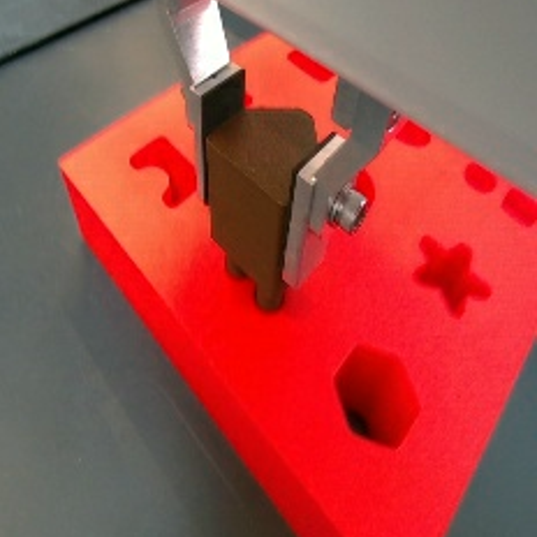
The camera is 18.8 cm above the table.
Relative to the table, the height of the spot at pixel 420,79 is 15.6 cm.
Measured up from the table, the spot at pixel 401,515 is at 5.0 cm.
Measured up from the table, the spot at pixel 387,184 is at 5.0 cm.
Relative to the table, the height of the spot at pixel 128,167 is 4.9 cm.
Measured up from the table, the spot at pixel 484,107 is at 15.7 cm.
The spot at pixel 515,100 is 15.9 cm above the table.
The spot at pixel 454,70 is 15.9 cm above the table.
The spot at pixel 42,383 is 0.0 cm above the table.
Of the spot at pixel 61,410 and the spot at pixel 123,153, the spot at pixel 123,153 is higher.
